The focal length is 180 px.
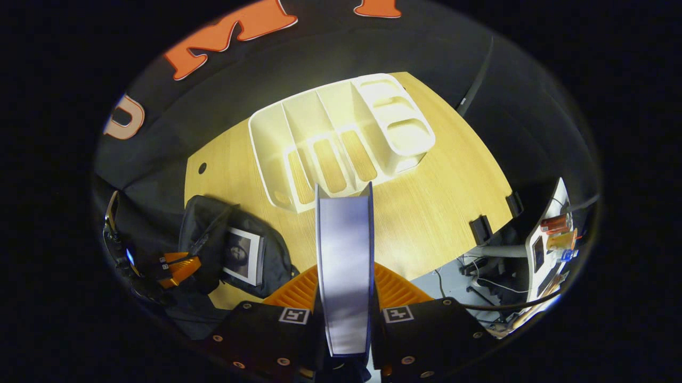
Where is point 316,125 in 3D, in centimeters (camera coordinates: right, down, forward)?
(-6.8, -21.5, 41.9)

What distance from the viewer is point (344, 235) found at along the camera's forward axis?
0.109m

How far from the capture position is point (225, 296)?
0.373 m

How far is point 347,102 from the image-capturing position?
361 mm

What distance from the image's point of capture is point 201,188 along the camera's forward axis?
0.489 metres

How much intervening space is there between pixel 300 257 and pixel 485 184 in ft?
1.796

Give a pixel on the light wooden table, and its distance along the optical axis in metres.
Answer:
[443, 197], 0.372 metres

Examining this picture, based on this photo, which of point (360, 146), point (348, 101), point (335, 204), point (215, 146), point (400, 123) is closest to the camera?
point (335, 204)

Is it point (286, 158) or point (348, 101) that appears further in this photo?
point (286, 158)

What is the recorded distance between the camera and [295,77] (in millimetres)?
406

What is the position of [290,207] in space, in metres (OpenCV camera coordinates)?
(-0.123, 0.031, 0.391)

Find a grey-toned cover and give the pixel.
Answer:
(244,256)

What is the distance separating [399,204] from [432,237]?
0.400 ft

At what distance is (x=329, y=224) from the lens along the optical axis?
11.1 centimetres

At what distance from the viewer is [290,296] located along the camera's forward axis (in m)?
0.088

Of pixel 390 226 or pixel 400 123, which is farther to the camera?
pixel 390 226

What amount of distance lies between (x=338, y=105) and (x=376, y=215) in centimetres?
31.5

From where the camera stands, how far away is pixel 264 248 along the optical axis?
36.6 centimetres

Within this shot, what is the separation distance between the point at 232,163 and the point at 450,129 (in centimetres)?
72.1
